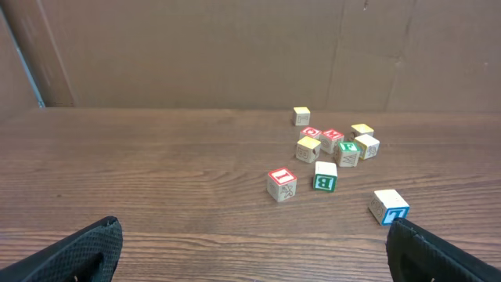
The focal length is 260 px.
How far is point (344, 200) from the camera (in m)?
0.350
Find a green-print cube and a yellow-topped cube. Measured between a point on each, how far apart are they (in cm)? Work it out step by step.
Green-print cube: pixel (326, 171), depth ≈ 35.7 cm
Yellow-topped cube: pixel (308, 144), depth ≈ 41.8 cm
Difference across the image ≈ 3.8 cm
Depth difference = 41.8 - 35.7 = 6.1 cm
Total distance = sqrt(difference across the image^2 + depth difference^2) = sqrt(3.8^2 + 6.1^2) = 7.2 cm
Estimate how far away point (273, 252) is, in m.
0.279
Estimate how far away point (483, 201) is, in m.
0.350
